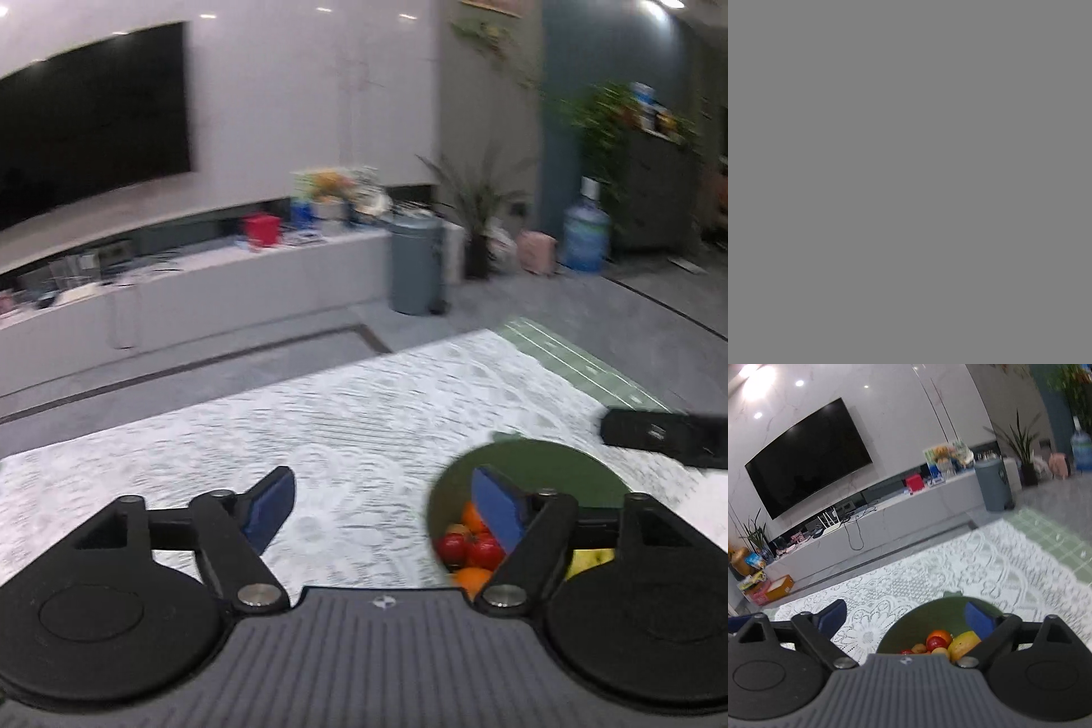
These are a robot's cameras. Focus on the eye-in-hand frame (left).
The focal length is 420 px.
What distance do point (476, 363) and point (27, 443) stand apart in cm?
152.5

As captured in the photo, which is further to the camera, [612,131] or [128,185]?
[612,131]

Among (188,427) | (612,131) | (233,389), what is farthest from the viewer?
(612,131)

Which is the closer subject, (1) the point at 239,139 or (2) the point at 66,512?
(2) the point at 66,512

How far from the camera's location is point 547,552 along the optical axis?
0.232ft

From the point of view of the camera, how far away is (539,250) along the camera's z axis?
2156 millimetres

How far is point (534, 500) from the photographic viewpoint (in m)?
0.103

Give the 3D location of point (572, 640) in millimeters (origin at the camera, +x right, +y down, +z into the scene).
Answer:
(29, 39, 44)

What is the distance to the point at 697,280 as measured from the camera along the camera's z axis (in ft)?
7.565

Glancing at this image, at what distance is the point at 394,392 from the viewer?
1.975ft

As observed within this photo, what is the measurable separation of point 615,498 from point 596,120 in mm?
2720

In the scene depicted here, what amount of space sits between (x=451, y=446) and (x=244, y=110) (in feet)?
5.613

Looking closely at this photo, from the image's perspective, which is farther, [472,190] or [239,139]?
[472,190]

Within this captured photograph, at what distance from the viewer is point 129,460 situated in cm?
49.2

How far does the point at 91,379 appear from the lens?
1470 millimetres

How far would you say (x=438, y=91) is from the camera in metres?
1.801

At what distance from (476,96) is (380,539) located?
2.277 meters

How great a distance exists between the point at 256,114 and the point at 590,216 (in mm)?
1938

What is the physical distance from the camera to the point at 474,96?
6.131ft

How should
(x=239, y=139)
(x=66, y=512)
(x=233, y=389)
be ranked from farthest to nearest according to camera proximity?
(x=239, y=139) > (x=233, y=389) > (x=66, y=512)

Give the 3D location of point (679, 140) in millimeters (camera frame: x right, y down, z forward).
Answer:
(2412, -1772, 2196)

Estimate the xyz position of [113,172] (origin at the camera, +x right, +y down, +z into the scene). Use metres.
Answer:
(-1.039, -0.792, 1.364)

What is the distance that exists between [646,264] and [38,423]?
145.91 inches
